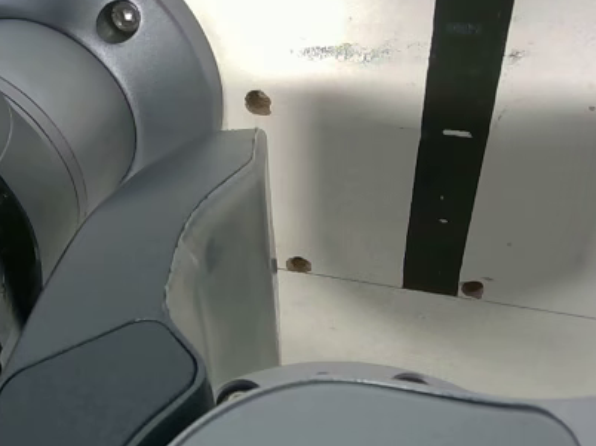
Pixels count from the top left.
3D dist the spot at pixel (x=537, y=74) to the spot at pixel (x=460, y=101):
2.2 cm.
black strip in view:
YES.
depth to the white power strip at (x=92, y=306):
No white power strip in view.
